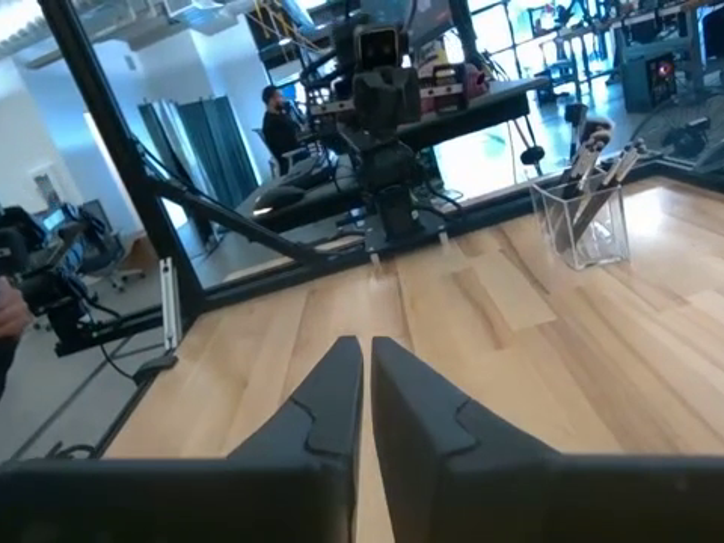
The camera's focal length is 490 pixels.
Depth reading at point x=545, y=319 in centimetres? -> 46.9
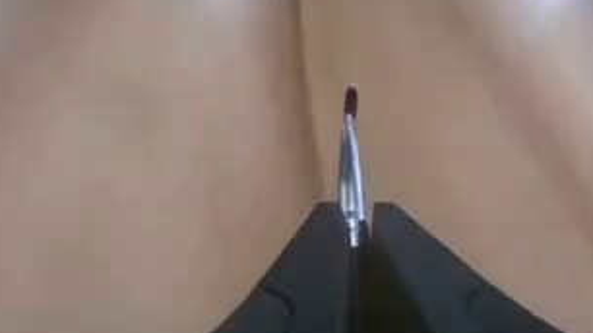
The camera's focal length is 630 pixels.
Depth reading at point x=33, y=324 in centimetres? -> 14.2
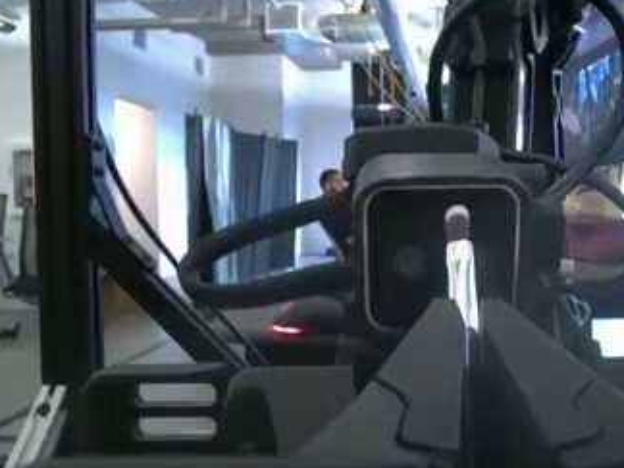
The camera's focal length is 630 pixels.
Depth reading at point x=494, y=274 in centimetres? -> 17.4
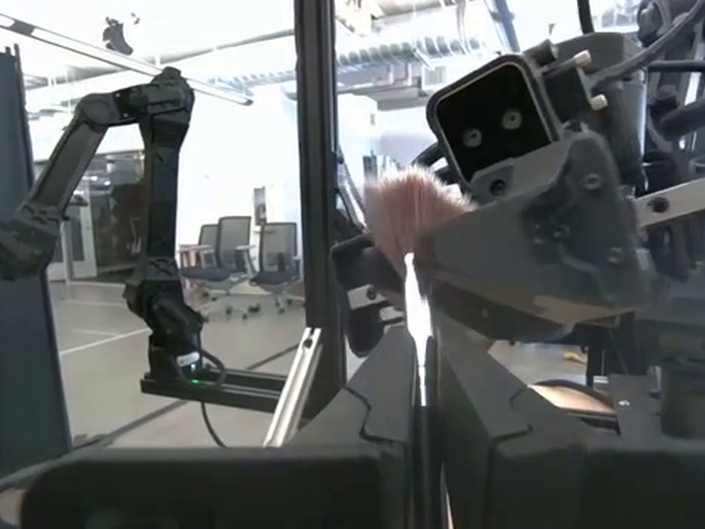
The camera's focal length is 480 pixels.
Depth reading at point x=660, y=322 in centimetres? -> 39.0
